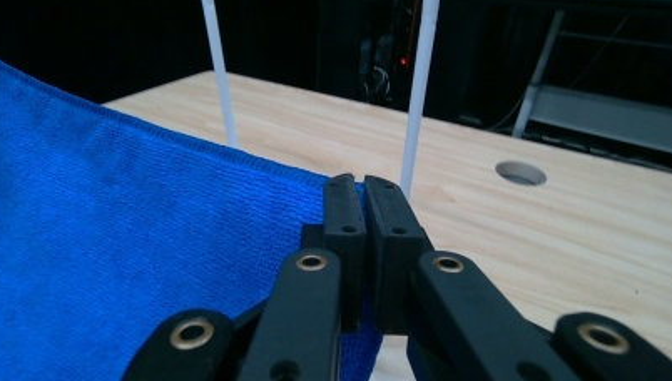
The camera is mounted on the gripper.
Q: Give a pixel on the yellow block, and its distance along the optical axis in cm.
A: There isn't a yellow block in this view.
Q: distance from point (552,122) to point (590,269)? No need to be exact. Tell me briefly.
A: The estimated distance from point (590,269) to point (552,122) is 145 cm.
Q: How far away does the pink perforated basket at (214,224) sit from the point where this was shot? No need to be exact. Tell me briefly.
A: I can't see the pink perforated basket here.
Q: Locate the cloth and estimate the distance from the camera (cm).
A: (101,226), 17 cm
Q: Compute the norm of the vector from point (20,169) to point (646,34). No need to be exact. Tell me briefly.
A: Measured point to point, point (20,169) and point (646,34) are 191 cm apart.
